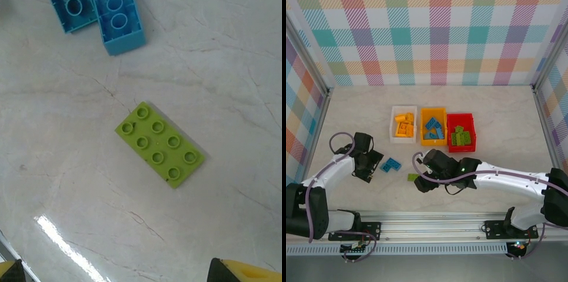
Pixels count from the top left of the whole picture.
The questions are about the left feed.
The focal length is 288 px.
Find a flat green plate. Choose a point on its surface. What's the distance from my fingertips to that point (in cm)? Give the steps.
Where the fingertips would meet: at (115, 275), depth ≈ 9.3 cm
Flat green plate: at (159, 144), depth ≈ 21.1 cm
Forward = object depth - fingertip depth = 21.1 - 9.3 = 11.8 cm
Right of the fingertips ≈ 3.4 cm
Down from the fingertips ≈ -5.2 cm
Straight-line distance = √(forward² + right² + down²) = √(11.8² + 3.4² + (-5.2)²) = 13.3 cm
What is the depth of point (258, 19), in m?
0.213
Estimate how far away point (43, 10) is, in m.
0.263
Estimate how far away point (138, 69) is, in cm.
23.2
